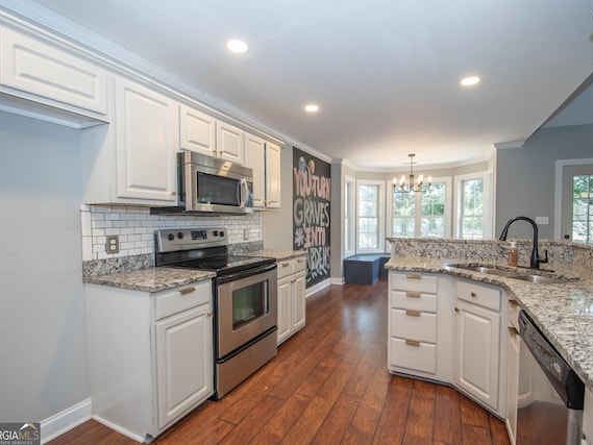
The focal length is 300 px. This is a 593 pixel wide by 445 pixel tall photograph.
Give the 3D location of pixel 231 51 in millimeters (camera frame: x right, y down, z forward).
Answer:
(-428, -1143, 2016)

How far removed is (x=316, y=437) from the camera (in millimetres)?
1732

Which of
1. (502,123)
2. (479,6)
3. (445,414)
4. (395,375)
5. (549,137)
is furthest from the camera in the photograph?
(549,137)

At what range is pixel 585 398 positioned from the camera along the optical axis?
0.79 m

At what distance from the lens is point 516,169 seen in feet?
14.6

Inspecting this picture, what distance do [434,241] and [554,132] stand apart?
324cm

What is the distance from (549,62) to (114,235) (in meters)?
3.34

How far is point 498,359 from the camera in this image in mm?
1772

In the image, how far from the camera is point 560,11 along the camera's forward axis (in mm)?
1585

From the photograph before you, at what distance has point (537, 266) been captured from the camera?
6.72ft

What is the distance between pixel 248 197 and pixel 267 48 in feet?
4.01

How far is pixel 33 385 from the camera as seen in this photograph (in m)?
1.74

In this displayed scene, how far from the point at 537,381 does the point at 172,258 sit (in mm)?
2340

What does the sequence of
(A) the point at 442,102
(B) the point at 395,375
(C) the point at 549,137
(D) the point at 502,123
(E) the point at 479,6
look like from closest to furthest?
(E) the point at 479,6
(B) the point at 395,375
(A) the point at 442,102
(D) the point at 502,123
(C) the point at 549,137

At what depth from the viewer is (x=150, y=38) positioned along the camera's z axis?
1901 mm

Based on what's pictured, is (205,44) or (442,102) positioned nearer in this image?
(205,44)

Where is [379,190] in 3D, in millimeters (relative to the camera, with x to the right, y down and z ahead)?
(1919, -740, 6775)

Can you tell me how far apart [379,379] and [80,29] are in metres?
3.11

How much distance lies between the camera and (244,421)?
1886 mm

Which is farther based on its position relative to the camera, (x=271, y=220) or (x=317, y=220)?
(x=317, y=220)

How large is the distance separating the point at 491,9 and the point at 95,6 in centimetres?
212

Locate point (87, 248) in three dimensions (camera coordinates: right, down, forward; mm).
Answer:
(-1327, 165, 1952)

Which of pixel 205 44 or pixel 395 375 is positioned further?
pixel 395 375
